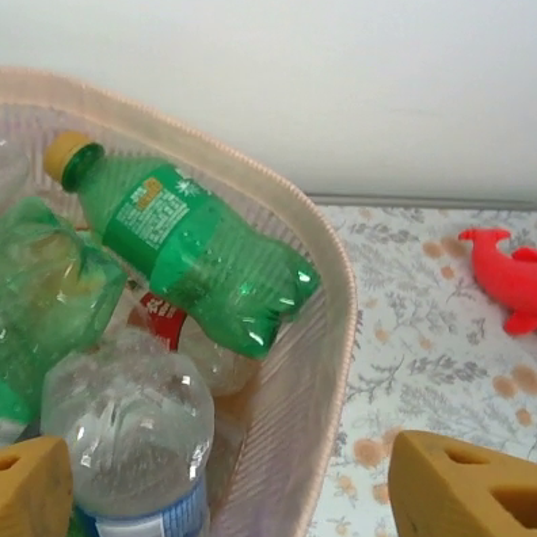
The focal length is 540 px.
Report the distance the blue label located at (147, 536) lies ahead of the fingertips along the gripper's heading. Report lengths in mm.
approx. 65 mm
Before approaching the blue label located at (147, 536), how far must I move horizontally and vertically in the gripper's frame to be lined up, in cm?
left: 2.9 cm, down: 10.5 cm
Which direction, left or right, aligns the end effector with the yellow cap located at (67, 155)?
left
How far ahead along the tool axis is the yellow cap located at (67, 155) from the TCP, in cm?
approx. 21.7 cm
